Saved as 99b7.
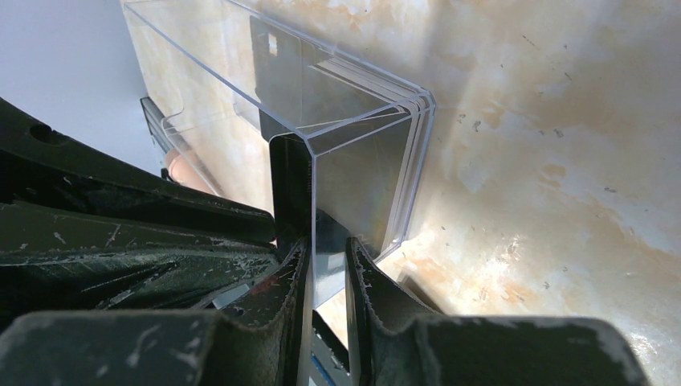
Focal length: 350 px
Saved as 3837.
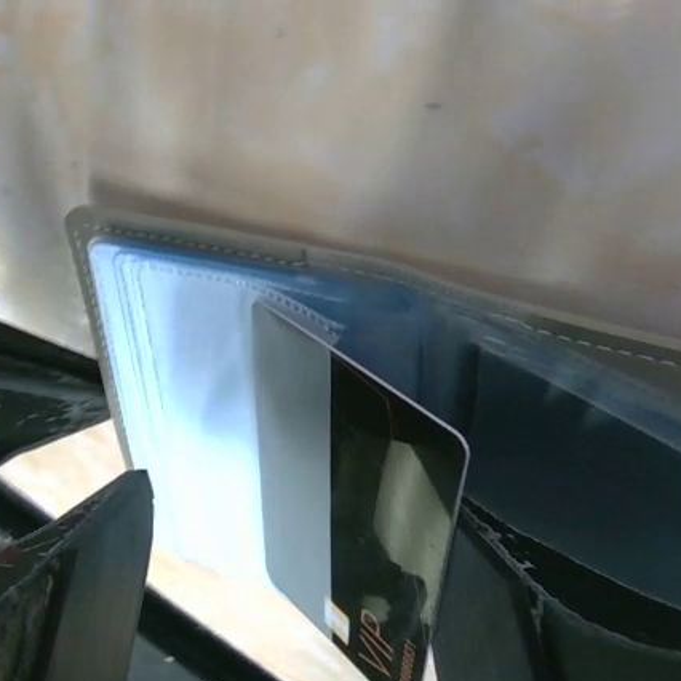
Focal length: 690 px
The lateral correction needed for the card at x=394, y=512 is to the right.
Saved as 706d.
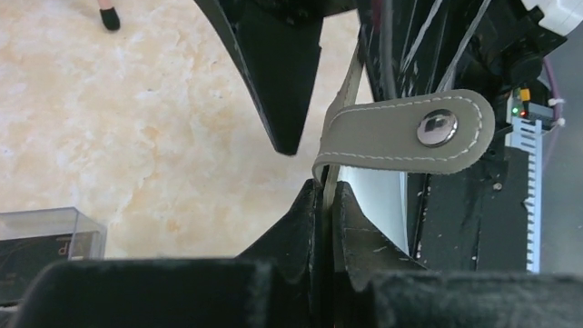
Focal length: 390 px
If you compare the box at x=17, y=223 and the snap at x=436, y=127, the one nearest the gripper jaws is the snap.
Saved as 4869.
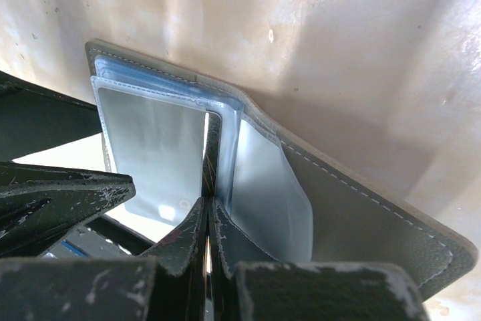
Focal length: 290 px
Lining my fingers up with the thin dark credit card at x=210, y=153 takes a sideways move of 0.1 centimeters right.
